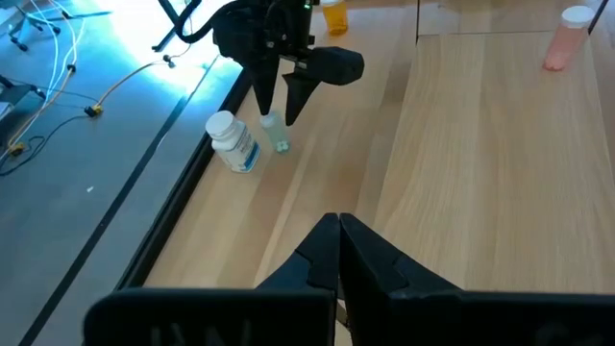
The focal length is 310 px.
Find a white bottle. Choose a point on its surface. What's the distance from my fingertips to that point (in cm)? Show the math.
Where the fingertips would meet: pixel (338, 230), depth ≈ 11.0 cm
White bottle: pixel (235, 147), depth ≈ 40.9 cm
Ahead = object depth − fingertip depth = 40.9 − 11.0 = 29.9 cm
Right of the fingertips ≈ -10.8 cm
Down from the fingertips ≈ -5.7 cm
Straight-line distance = √(ahead² + right² + down²) = √(29.9² + (-10.8)² + (-5.7)²) = 32.3 cm
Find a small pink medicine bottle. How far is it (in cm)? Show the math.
Position in the image: (578, 15)
Edge pixels: (555, 33), (581, 43)
Size in the image = √((581 − 555)² + (43 − 33)²) = 28 px
True size ≈ 2.8 cm
Distance from the camera = focal length × true size ÷ size in the image = 310 × 2.8 ÷ 28 = 31.0 cm
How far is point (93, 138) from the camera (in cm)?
211.2
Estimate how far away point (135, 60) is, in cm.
258.8
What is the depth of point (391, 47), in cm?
52.3
